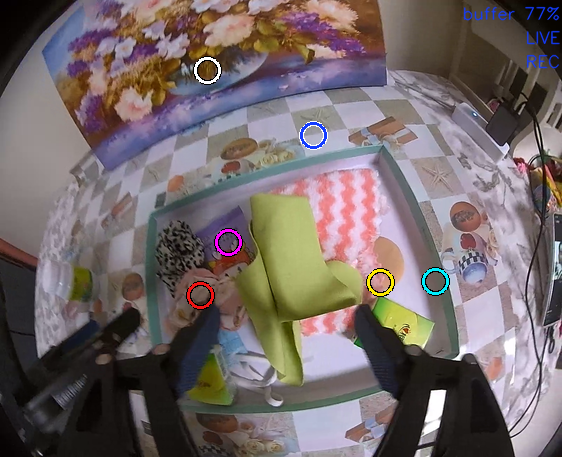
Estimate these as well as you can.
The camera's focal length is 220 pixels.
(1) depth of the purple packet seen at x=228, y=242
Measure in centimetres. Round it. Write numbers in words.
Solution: twenty-one centimetres
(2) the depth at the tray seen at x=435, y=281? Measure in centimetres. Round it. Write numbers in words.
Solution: seventeen centimetres
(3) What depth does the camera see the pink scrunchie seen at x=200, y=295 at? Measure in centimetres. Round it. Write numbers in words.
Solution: sixteen centimetres
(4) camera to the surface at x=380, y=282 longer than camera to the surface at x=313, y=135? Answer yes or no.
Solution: no
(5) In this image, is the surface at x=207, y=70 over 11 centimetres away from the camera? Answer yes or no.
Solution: yes
